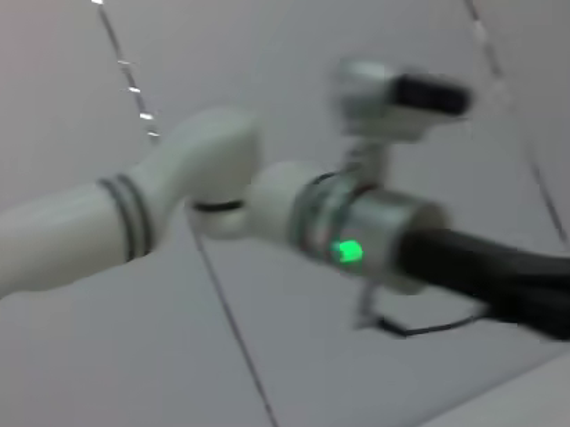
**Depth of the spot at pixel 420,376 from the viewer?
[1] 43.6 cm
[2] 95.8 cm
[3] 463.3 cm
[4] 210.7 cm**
[2]

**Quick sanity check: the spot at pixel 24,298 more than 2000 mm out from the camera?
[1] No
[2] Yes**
[1]

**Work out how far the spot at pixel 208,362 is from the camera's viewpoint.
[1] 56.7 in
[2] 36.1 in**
[2]

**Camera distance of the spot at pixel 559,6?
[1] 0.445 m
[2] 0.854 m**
[2]

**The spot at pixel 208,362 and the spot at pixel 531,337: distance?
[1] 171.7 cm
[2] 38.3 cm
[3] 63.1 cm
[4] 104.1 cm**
[2]

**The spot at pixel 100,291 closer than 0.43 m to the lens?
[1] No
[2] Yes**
[1]

